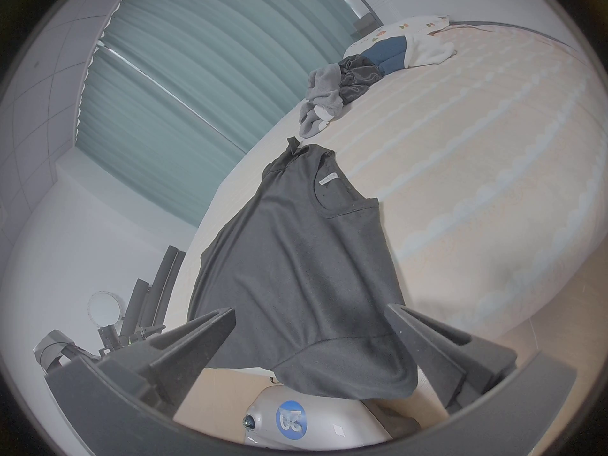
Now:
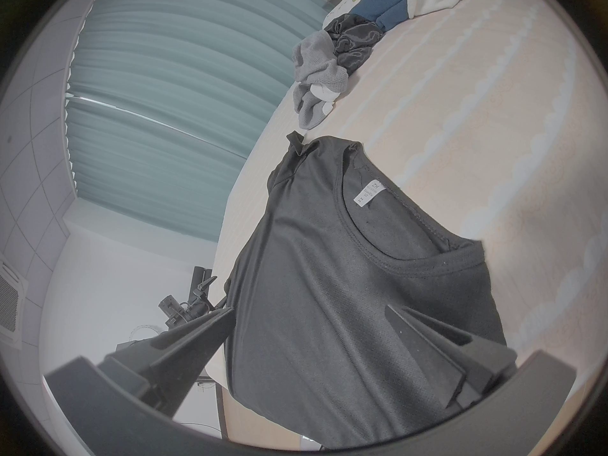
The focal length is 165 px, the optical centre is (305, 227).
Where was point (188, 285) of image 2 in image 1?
[158, 263]
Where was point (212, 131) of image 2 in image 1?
[221, 120]
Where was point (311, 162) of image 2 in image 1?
[300, 160]
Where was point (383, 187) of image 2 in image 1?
[337, 176]
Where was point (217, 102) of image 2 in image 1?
[233, 95]
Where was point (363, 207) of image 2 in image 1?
[322, 185]
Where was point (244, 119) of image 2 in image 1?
[253, 117]
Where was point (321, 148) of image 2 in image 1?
[309, 152]
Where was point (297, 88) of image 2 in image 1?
[305, 104]
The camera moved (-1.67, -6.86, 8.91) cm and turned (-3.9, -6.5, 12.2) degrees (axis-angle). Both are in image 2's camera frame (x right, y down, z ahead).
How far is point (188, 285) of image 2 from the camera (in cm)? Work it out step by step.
In image 1: (158, 263)
Lens distortion: too large to triangulate
Estimated depth ≈ 215.1 cm
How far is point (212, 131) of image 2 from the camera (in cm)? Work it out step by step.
In image 1: (221, 120)
Lens distortion: too large to triangulate
Estimated depth ≈ 129.5 cm
